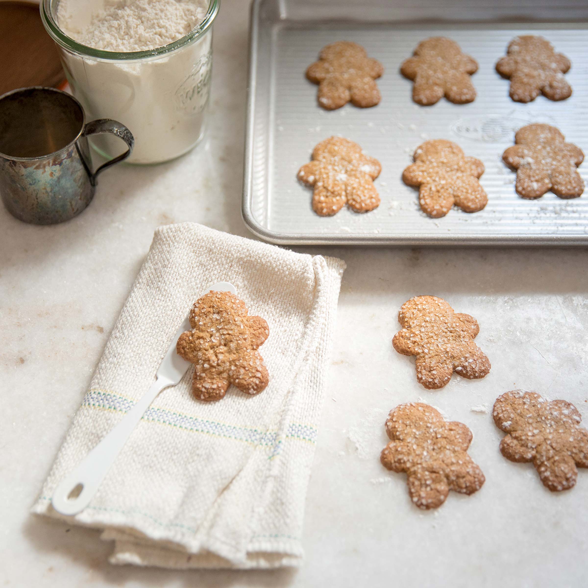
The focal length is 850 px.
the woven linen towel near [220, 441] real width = 14.2 cm
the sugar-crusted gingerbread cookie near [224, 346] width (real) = 5.7 cm
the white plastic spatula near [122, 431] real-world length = 16.9 cm
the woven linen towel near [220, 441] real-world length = 20.8 cm
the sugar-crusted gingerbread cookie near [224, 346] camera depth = 54.6 cm
